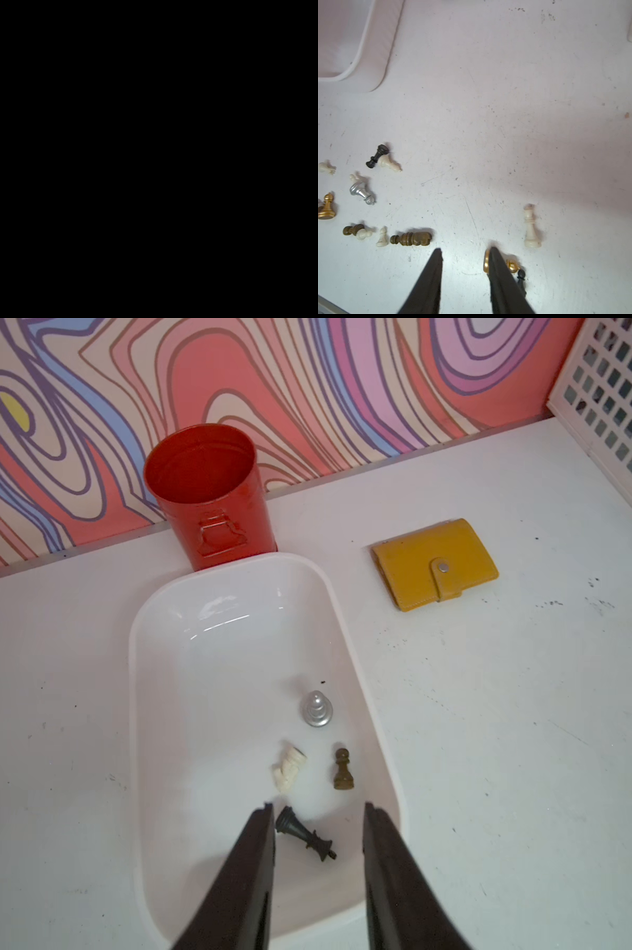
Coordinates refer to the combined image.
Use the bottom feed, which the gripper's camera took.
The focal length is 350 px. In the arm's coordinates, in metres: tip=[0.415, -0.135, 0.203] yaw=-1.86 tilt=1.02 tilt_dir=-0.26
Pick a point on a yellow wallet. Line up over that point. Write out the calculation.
Yellow wallet: at (435, 563)
Spot straight below the gripper: (329, 846)
Error right in the picture ≈ 0.110 m
Error up in the picture ≈ 0.225 m
Picture right, in the arm's axes = (cos(yaw), sin(yaw)) = (cos(-1.86), sin(-1.86)) = (-0.285, -0.958)
Picture up, in the arm's axes = (-sin(yaw), cos(yaw)) = (0.958, -0.285)
Move = error right × picture right + error up × picture up = 0.110 × (-0.285, -0.958) + 0.225 × (0.958, -0.285) = (0.184, -0.170) m
New position = tip + move = (0.415, -0.135) + (0.184, -0.170) = (0.599, -0.305) m
Distance to move = √(0.184² + (-0.170)²) = 0.251 m
Lined up before moving (within 0.02 m)? 0.251 ≥ 0.02, so no
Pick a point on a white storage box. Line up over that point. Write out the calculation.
White storage box: at (190, 625)
Spot straight below the gripper: (329, 846)
Error right in the picture ≈ -0.123 m
Error up in the picture ≈ 0.165 m
Picture right, in the arm's axes = (cos(yaw), sin(yaw)) = (cos(-1.86), sin(-1.86)) = (-0.285, -0.958)
Picture up, in the arm's axes = (-sin(yaw), cos(yaw)) = (0.958, -0.285)
Move = error right × picture right + error up × picture up = -0.123 × (-0.285, -0.958) + 0.165 × (0.958, -0.285) = (0.193, 0.071) m
New position = tip + move = (0.415, -0.135) + (0.193, 0.071) = (0.608, -0.064) m
Distance to move = √(0.193² + 0.071²) = 0.206 m
Lined up before moving (within 0.02 m)? 0.206 ≥ 0.02, so no
